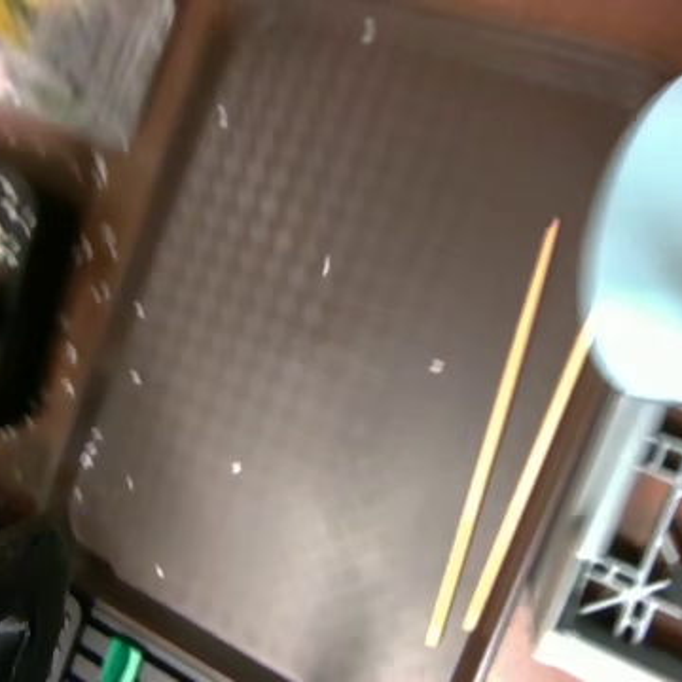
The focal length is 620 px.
**Question:** Advance the TCP 11 inches along its approach direction: would it remain short of the chopstick at (472, 508)?
**Answer:** No

**Question:** The chopstick at (472, 508) sideways from the fingers: how far? Answer in inches.
**Answer:** Right 1.8 inches

